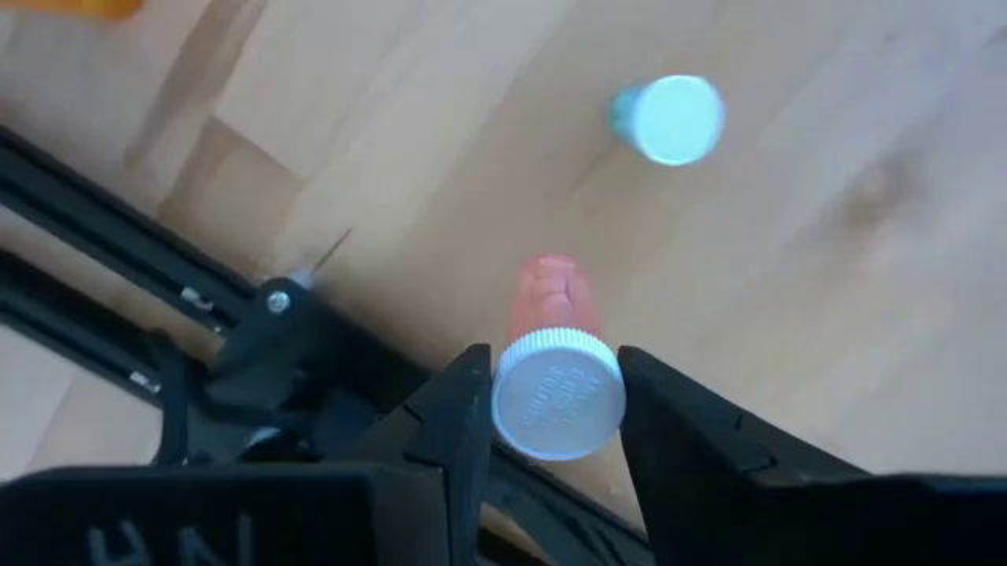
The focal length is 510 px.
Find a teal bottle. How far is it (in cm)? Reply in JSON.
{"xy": [669, 121], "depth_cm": 15.5}
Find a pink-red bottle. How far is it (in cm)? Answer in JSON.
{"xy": [554, 378], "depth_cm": 9.3}
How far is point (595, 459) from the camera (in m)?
0.280
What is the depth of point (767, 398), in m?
0.266
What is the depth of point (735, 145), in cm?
21.8
